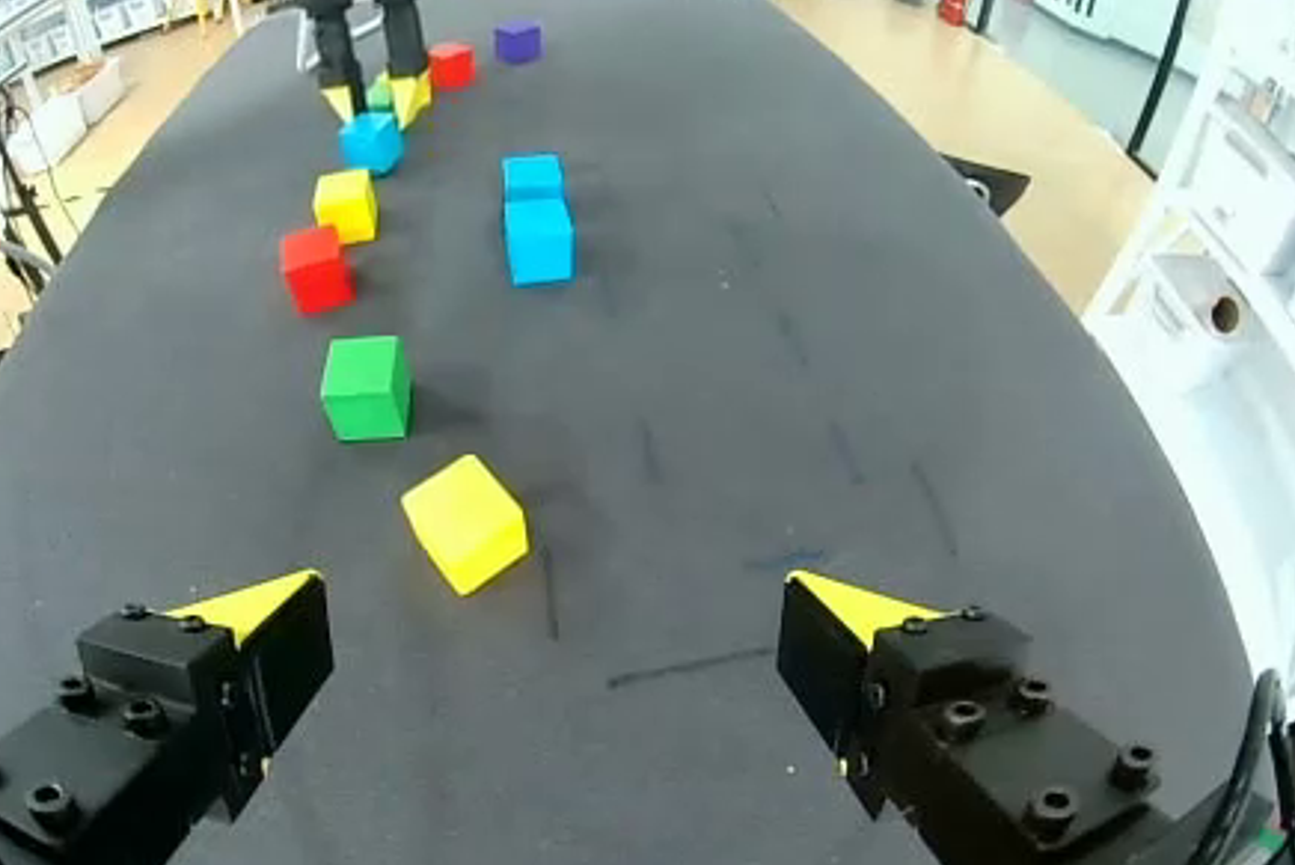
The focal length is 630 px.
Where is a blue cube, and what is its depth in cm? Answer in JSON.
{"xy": [536, 221], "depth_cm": 29.9}
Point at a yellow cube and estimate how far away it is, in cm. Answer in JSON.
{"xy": [461, 515], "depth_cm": 19.3}
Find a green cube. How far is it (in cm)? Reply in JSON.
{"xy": [363, 381], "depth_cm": 23.1}
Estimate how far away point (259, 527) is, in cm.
22.0
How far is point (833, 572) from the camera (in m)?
0.209
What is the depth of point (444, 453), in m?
0.246
